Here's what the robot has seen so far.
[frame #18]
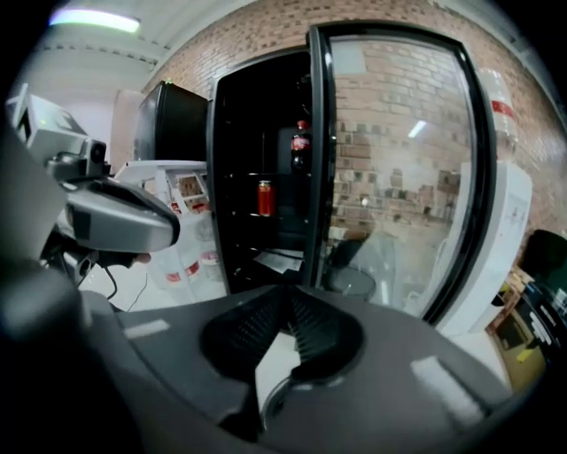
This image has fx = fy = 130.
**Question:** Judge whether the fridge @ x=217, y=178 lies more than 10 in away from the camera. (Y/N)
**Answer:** Y

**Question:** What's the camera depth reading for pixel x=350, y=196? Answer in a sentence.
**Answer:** The camera is separated from pixel x=350, y=196 by 24.7 in.

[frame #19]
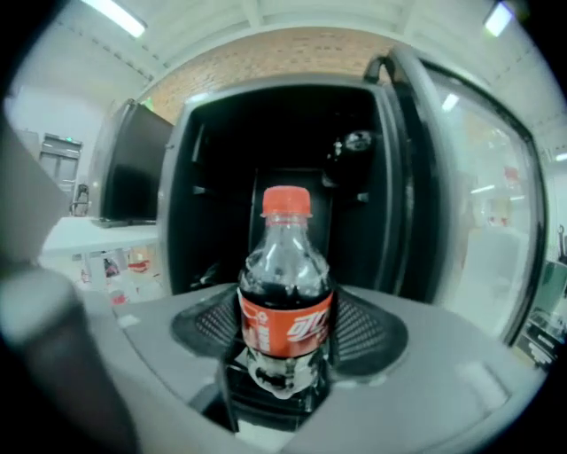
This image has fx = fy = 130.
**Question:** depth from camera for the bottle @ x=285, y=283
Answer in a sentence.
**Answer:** The camera sees the bottle @ x=285, y=283 at a depth of 2.5 in.

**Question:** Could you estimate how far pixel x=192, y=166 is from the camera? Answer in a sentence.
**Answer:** Pixel x=192, y=166 has a depth from the camera of 8.5 in.

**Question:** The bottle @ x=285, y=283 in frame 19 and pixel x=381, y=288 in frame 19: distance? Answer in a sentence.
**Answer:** The direct distance between the bottle @ x=285, y=283 in frame 19 and pixel x=381, y=288 in frame 19 works out to 5.2 in.

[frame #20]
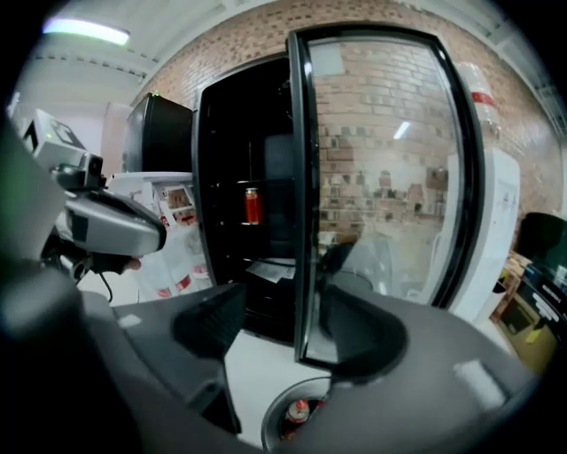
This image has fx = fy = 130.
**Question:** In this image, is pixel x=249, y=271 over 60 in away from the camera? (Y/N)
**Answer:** N

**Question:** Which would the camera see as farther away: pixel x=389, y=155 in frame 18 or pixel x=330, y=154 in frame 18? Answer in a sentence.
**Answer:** Between pixel x=389, y=155 in frame 18 and pixel x=330, y=154 in frame 18, the one lying at greater depth is pixel x=389, y=155 in frame 18.

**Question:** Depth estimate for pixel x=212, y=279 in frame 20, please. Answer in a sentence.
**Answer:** The camera is separated from pixel x=212, y=279 in frame 20 by 18.6 in.

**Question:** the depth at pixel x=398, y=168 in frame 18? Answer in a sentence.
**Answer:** The depth of pixel x=398, y=168 in frame 18 is 19.7 in.

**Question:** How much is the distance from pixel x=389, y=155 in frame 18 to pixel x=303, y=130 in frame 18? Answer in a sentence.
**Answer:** The Euclidean distance from pixel x=389, y=155 in frame 18 to pixel x=303, y=130 in frame 18 measures 18.6 in.

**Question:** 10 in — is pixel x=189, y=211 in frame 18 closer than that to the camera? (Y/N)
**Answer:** N

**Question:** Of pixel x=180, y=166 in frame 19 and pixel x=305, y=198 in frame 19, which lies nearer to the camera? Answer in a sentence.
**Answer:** Of pixel x=180, y=166 in frame 19 and pixel x=305, y=198 in frame 19, the one in front from the camera's view is pixel x=305, y=198 in frame 19.

